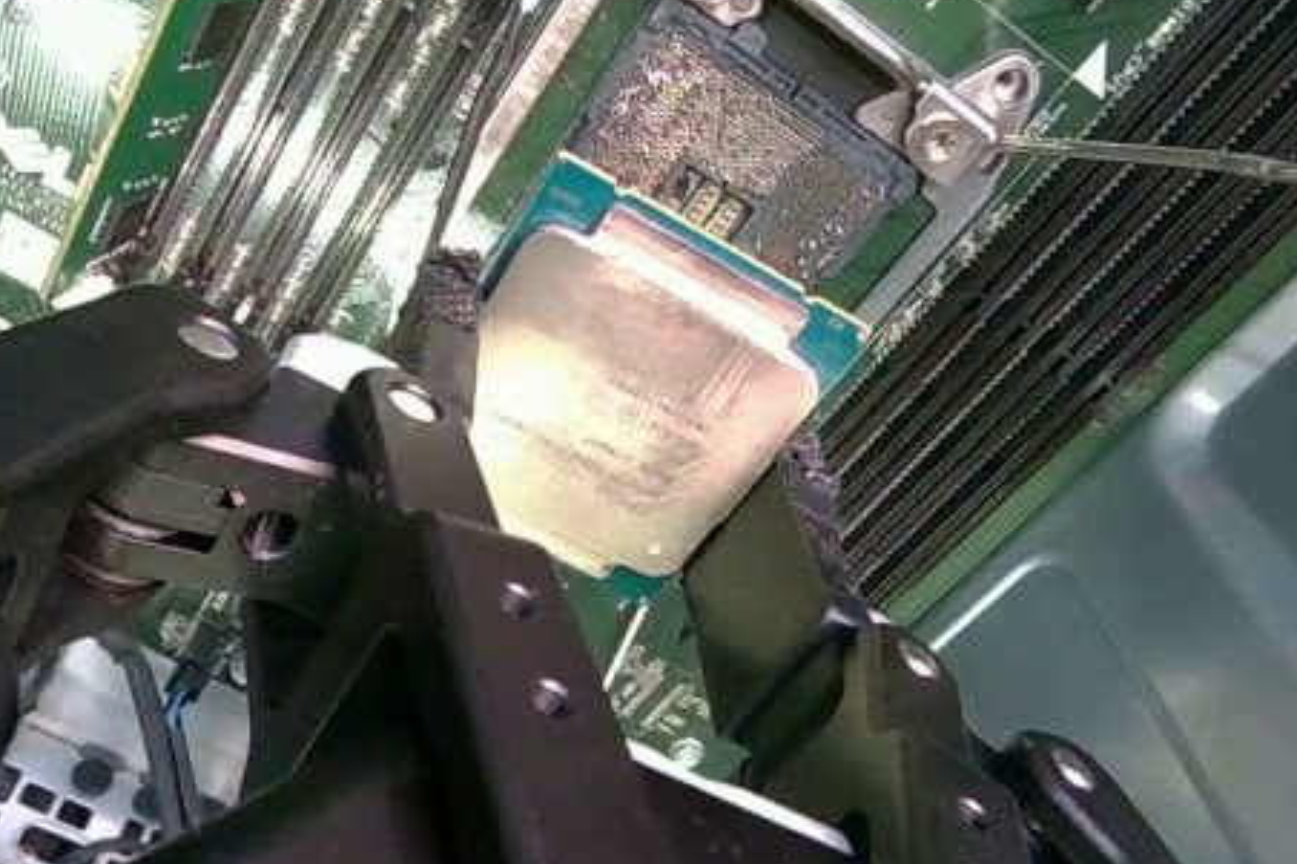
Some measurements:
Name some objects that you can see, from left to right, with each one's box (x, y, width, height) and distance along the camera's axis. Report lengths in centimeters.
- white plastic connector: [278, 333, 118, 60], 12.1 cm
- metal CPU socket: [471, 158, 390, 419], 14.1 cm

